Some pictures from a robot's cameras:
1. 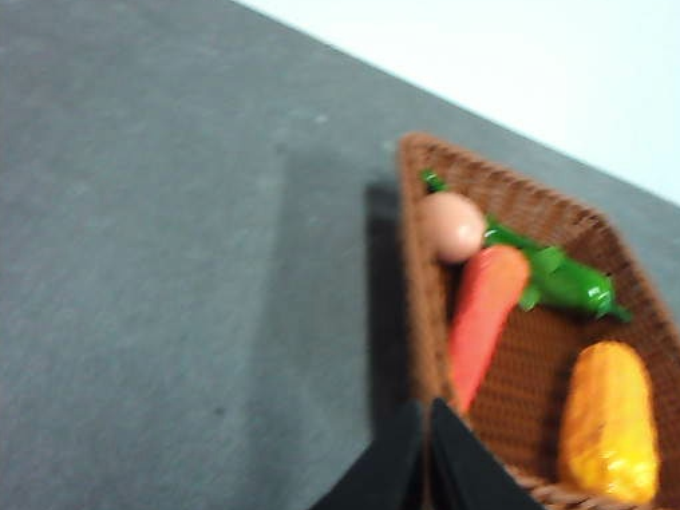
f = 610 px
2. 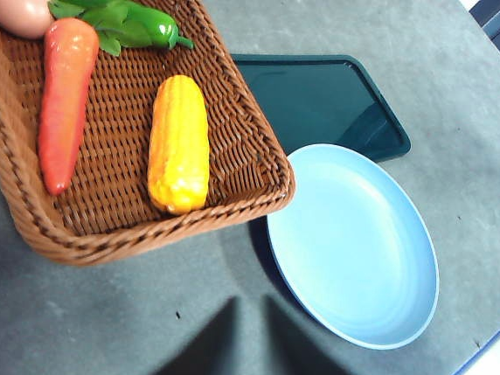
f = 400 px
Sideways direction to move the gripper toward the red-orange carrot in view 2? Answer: left
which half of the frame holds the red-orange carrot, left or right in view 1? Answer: right
